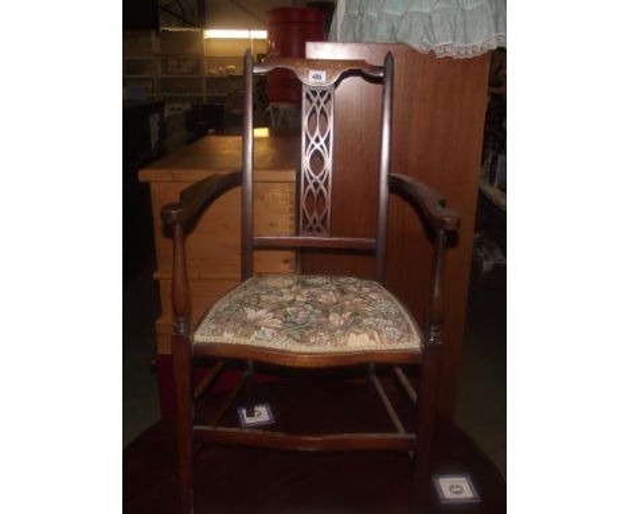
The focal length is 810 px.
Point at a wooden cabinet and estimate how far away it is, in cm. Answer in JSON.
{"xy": [222, 217], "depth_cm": 216.0}
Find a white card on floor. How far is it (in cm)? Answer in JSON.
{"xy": [456, 489], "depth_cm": 177.4}
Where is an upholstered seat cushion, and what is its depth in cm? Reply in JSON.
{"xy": [309, 315], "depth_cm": 170.9}
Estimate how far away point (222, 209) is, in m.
2.153
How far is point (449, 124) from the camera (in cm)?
222.1
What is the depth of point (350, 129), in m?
2.243
